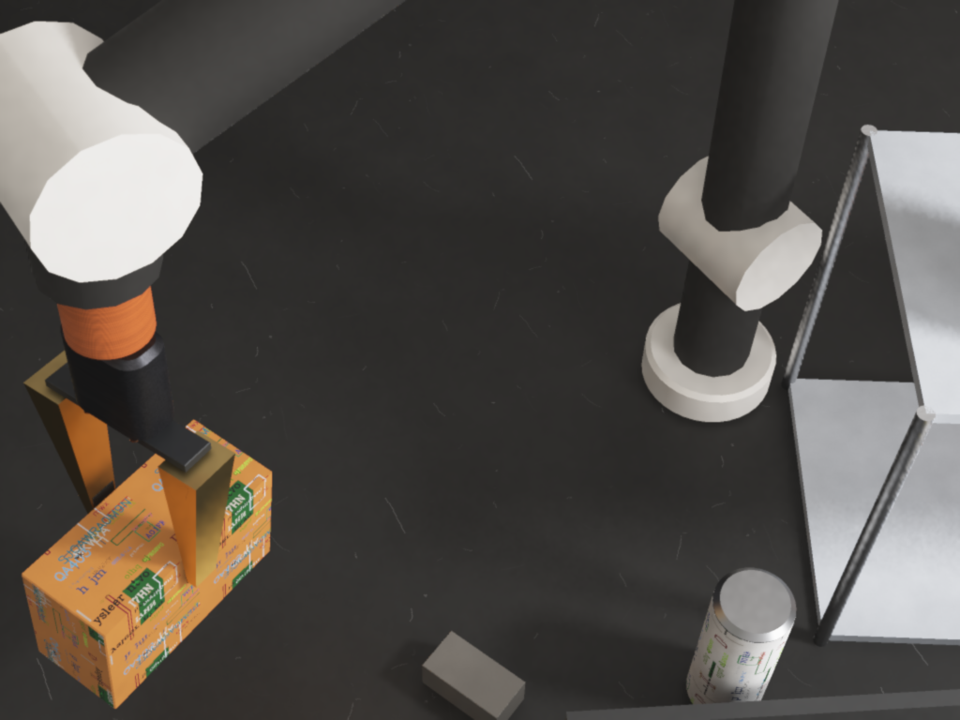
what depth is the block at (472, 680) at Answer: 95.6 centimeters
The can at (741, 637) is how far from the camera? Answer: 86.7 centimeters
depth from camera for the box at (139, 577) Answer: 80.2 centimeters
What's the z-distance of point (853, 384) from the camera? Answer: 114.1 centimeters
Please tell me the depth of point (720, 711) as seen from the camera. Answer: 89.6 centimeters
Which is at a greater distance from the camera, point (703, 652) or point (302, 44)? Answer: Point (703, 652)
